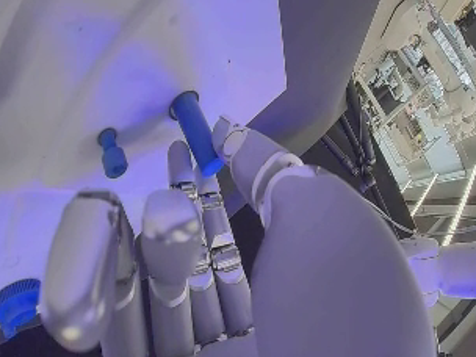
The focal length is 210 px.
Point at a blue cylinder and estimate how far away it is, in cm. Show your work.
Position in the image: (185, 108)
Edges: (179, 95), (217, 171)
Span in the image = sqrt((217 - 179)^2 + (171 - 95)^2) = 85 px
Real span: about 4.6 cm
Distance from the camera = focal length * real span / span in the image = 210 * 4.6 / 85 = 11.4 cm
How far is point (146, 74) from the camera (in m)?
0.091
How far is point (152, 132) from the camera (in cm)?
12.7
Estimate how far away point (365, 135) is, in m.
0.575
